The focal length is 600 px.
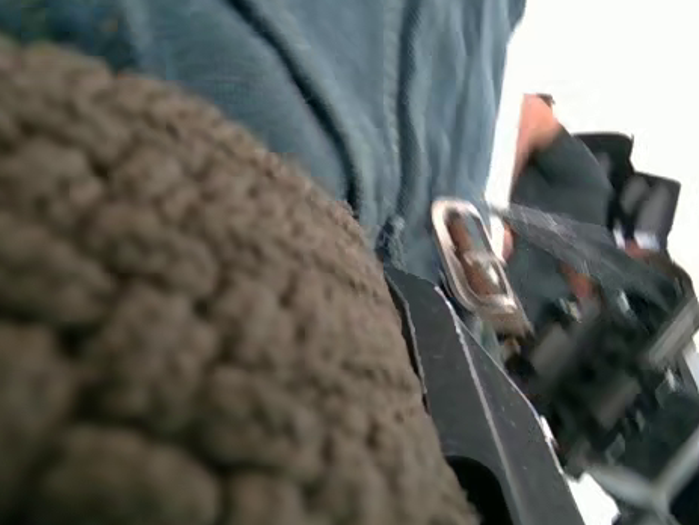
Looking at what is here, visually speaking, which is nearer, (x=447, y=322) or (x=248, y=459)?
(x=248, y=459)

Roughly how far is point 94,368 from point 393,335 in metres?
0.032

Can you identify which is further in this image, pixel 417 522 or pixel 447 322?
pixel 447 322

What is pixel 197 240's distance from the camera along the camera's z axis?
0.055 meters

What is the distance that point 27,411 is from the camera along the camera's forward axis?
45 millimetres

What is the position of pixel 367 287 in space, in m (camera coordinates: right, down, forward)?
(0.002, 0.003, 0.068)

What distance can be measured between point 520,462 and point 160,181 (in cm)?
4.7

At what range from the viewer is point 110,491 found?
0.043m

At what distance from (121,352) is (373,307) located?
29 mm

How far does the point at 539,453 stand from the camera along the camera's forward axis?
0.220 feet

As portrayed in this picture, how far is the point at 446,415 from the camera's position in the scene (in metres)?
0.064

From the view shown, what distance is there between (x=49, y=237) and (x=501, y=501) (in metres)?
0.050

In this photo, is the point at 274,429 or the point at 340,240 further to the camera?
the point at 340,240

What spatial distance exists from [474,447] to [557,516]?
0.011 metres

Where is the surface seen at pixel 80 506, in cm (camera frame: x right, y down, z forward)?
(-2.0, 1.8, 4.3)

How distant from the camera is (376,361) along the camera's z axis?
6.2 cm

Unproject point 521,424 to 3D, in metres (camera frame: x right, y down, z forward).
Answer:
(0.019, 0.018, 0.069)

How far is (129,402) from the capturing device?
0.046 meters

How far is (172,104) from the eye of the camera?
68 millimetres

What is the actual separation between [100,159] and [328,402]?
3.1cm

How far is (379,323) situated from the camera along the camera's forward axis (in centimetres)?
6.6
